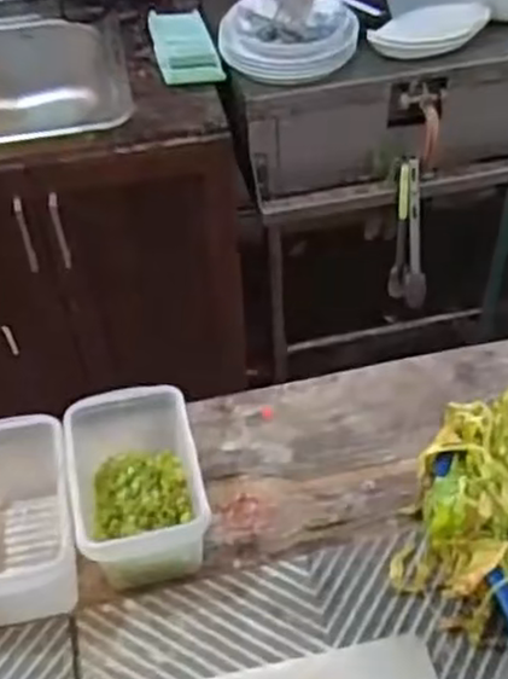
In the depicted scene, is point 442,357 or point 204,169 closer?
point 442,357

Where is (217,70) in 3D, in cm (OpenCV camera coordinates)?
(-6.1, -45.3, 145.2)

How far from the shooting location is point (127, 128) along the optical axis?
138.3cm

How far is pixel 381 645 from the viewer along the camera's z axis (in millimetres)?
663

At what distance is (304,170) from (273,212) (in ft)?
0.318

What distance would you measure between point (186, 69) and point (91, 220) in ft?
0.986

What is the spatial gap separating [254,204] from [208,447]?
732 millimetres

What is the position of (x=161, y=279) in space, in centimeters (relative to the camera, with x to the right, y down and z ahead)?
(-16.2, -10.4, 148.8)

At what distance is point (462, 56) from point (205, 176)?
18.57 inches

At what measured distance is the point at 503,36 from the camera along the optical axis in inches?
57.35

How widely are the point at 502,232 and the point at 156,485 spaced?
1185 millimetres

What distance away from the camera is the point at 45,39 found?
1.711 metres

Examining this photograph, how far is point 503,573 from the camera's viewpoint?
2.010ft

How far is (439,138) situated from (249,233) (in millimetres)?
396

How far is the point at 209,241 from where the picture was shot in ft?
4.802

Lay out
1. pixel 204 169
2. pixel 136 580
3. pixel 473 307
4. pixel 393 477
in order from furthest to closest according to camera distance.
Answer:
pixel 473 307, pixel 204 169, pixel 393 477, pixel 136 580

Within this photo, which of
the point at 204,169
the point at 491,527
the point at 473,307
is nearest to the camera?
the point at 491,527

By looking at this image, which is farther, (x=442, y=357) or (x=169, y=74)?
(x=169, y=74)

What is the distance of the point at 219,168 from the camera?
4.564 feet

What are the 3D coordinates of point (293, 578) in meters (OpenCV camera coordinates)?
(0.034, 0.203, 0.712)

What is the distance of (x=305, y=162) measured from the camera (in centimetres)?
149.2

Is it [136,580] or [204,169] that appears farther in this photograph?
[204,169]

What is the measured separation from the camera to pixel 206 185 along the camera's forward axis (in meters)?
1.401
